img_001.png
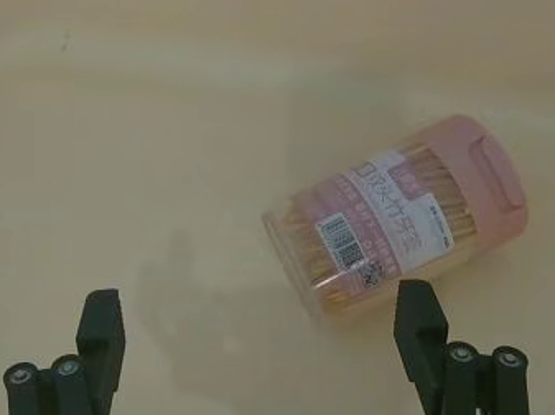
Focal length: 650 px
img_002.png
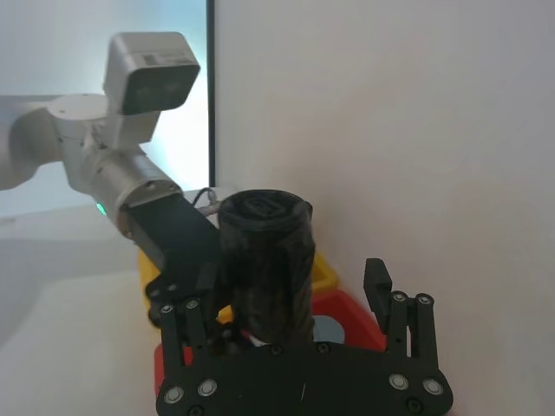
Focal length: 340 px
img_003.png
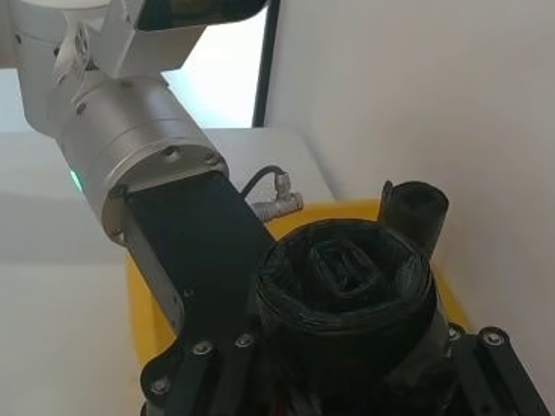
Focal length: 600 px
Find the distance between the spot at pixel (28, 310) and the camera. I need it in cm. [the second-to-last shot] Its depth is about 46.6 centimetres.
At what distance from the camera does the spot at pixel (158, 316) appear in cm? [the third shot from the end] The spot at pixel (158, 316) sits about 25.1 centimetres away.
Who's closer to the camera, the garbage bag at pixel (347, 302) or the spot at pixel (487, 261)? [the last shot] Pretty sure it's the garbage bag at pixel (347, 302).
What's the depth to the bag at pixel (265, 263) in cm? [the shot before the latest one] Depth: 16.0 centimetres.
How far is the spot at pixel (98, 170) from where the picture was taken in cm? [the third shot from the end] Maybe 28.4 centimetres.
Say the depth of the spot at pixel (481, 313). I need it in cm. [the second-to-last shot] Roughly 27.4 centimetres.
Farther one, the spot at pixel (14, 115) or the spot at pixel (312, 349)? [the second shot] The spot at pixel (14, 115), by depth.
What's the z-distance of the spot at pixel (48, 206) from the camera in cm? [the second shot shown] About 77.8 centimetres.
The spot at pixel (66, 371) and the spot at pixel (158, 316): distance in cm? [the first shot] That's roughly 10.6 centimetres.
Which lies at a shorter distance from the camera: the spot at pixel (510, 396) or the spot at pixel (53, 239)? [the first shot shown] The spot at pixel (510, 396) is closer to the camera.
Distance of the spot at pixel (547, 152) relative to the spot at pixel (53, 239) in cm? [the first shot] Best guess: 20.6 centimetres.
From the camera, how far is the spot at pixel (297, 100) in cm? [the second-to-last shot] Roughly 50.8 centimetres.
